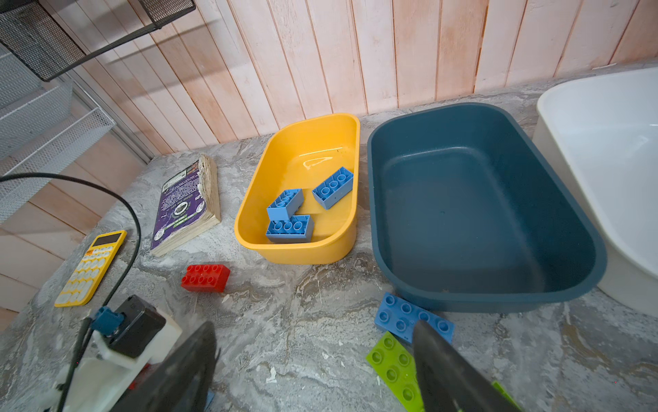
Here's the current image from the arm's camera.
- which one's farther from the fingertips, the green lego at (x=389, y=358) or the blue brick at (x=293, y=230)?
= blue brick
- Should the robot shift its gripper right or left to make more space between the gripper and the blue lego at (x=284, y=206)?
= right
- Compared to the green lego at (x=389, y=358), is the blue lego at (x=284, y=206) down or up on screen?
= up
